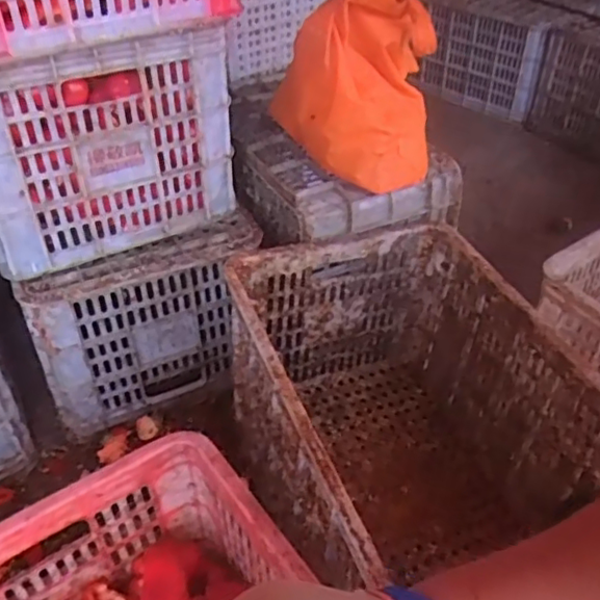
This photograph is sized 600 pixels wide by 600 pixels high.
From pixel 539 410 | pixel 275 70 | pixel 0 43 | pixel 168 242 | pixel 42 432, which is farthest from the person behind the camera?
pixel 275 70

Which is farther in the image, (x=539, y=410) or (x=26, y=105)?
(x=539, y=410)

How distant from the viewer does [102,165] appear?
82.0 cm

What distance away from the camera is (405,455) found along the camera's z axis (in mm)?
964

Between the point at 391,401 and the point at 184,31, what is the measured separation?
2.074 ft

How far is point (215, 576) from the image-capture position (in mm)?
723

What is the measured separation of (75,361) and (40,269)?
138 mm

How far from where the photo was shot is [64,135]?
0.77 metres

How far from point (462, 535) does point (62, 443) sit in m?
0.61

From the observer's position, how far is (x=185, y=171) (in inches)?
34.79

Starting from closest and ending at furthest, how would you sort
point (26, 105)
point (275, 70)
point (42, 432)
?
point (26, 105) < point (42, 432) < point (275, 70)

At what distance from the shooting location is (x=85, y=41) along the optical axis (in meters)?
0.70

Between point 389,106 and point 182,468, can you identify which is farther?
point 389,106

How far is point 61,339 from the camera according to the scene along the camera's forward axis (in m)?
0.88

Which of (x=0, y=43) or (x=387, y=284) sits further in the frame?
(x=387, y=284)

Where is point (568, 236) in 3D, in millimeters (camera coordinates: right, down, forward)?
(602, -142, 1398)

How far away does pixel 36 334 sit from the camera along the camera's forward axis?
34.86 inches

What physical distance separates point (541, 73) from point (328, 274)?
118.3 cm

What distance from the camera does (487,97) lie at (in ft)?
5.99

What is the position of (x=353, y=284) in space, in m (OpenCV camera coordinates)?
(0.080, -0.024, 0.957)

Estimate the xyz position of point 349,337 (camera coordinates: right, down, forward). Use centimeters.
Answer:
(8.1, 6.0, 102.6)

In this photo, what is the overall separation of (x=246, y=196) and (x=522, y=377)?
1.701 ft

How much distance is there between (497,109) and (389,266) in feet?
3.50
